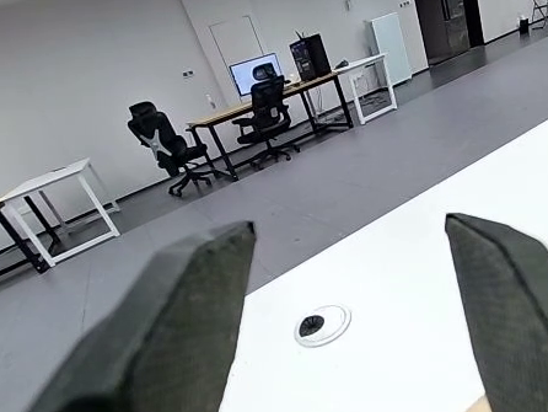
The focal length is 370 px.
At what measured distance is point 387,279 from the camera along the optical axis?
0.39 meters

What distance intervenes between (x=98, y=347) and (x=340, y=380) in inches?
10.88

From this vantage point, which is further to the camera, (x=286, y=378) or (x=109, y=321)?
(x=286, y=378)

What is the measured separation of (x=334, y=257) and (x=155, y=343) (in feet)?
1.38

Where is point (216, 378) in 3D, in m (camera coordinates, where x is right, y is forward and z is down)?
(-0.012, 0.078, 0.035)

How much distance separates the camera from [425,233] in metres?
0.45

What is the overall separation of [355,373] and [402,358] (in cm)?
4.0

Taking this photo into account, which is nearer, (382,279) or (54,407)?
(54,407)

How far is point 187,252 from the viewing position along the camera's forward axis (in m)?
0.07

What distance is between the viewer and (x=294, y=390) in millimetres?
304

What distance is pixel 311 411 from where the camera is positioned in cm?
27.9

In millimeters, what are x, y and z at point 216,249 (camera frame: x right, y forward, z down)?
(-12, 79, 9)

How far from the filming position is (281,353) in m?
0.35

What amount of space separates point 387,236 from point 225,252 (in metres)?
0.42

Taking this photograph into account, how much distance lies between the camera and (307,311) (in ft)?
1.27

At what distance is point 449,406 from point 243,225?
0.766 ft

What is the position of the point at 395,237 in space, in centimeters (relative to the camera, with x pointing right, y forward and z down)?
(15.5, 46.0, 4.1)

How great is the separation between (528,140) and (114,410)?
71.0cm

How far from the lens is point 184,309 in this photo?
67 mm

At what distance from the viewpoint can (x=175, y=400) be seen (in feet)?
0.21

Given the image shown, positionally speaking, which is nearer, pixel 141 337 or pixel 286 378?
pixel 141 337

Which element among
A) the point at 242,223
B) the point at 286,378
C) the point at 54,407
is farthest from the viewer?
the point at 286,378

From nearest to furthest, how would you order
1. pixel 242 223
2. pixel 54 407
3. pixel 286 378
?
1. pixel 54 407
2. pixel 242 223
3. pixel 286 378
